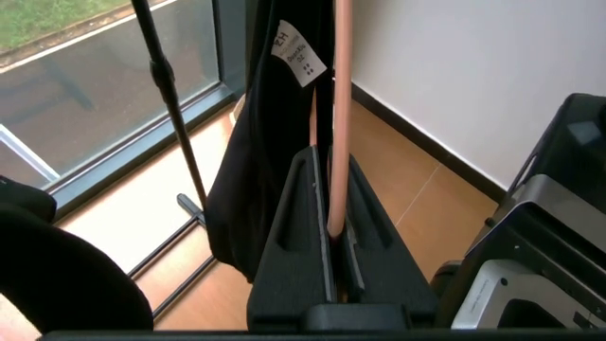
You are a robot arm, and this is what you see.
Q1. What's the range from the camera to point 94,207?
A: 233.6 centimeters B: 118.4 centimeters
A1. B

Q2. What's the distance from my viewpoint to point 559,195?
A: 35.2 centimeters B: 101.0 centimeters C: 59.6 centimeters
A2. A

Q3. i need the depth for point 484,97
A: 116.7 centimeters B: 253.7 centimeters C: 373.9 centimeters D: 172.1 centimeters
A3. A

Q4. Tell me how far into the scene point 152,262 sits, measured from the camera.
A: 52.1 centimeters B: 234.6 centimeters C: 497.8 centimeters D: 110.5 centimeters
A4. D

